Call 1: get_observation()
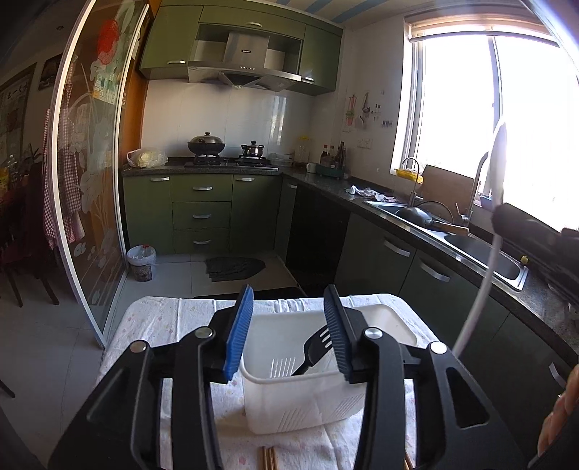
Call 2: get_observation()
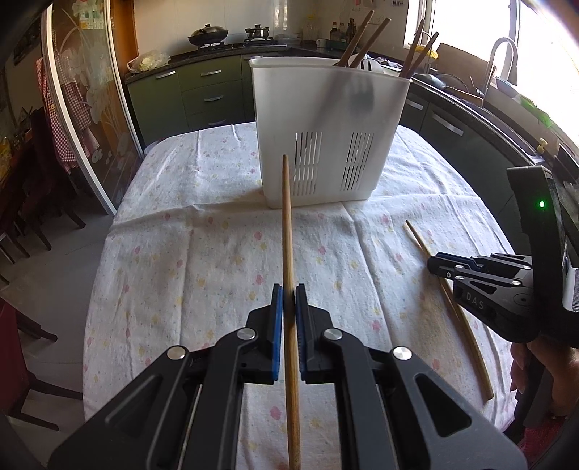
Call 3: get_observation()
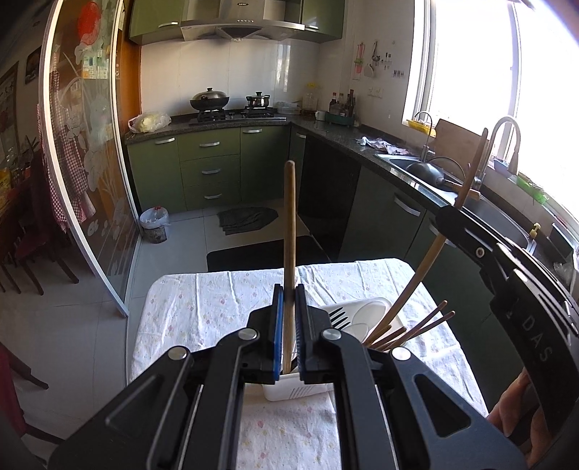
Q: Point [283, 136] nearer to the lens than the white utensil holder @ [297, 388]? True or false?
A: False
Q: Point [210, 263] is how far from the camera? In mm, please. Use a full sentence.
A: The depth at point [210, 263] is 1431 millimetres.
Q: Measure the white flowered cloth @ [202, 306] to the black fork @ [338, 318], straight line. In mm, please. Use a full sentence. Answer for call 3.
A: The distance from the white flowered cloth @ [202, 306] to the black fork @ [338, 318] is 267 millimetres.
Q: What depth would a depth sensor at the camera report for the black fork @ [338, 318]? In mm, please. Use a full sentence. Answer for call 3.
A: Measured from the camera, the black fork @ [338, 318] is 207 millimetres away.
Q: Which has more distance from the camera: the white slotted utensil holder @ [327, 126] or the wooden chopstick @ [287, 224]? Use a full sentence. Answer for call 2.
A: Of the wooden chopstick @ [287, 224] and the white slotted utensil holder @ [327, 126], the camera is farther from the white slotted utensil holder.
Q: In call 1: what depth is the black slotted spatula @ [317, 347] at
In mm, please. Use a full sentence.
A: The black slotted spatula @ [317, 347] appears at a camera distance of 157 millimetres.
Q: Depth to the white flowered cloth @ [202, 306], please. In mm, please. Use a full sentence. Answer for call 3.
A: Relative to the camera, the white flowered cloth @ [202, 306] sits at a depth of 371 millimetres.
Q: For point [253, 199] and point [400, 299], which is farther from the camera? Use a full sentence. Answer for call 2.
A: Checking point [253, 199] against point [400, 299], the farther from the camera turns out to be point [253, 199].
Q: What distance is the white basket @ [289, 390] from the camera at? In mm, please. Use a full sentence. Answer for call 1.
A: The z-distance from the camera to the white basket @ [289, 390] is 125 millimetres.
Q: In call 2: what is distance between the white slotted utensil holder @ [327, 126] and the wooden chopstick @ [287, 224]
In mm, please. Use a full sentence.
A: Taking depth into account, the white slotted utensil holder @ [327, 126] and the wooden chopstick @ [287, 224] are 98 millimetres apart.
